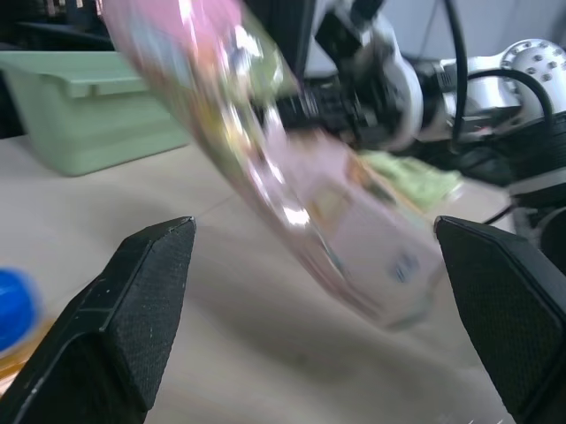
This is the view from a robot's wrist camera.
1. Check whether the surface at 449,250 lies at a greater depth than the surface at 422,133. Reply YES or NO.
NO
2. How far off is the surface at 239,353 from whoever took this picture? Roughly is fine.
Roughly 269 mm from the viewpoint.
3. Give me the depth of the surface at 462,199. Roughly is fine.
Approximately 624 mm.
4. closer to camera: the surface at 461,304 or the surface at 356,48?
The surface at 461,304 is closer to the camera.
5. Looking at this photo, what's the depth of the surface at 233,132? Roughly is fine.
The depth is 172 mm.
